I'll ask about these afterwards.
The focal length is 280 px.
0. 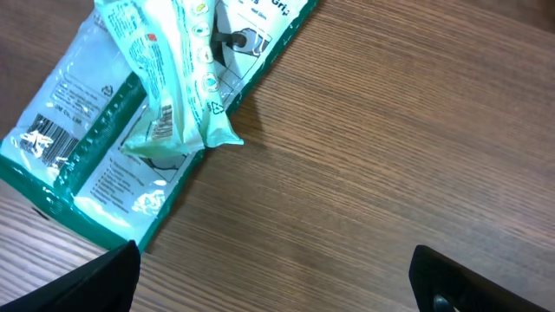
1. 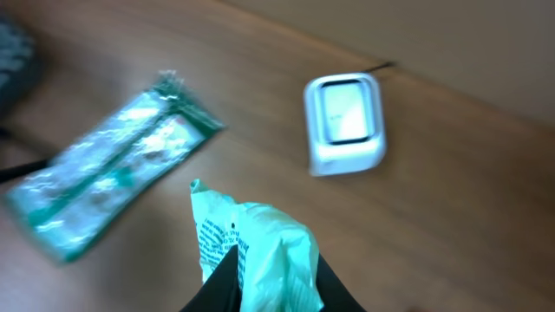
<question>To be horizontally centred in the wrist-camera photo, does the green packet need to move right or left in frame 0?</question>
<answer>Right.</answer>
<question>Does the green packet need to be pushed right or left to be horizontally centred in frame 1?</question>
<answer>Right.</answer>
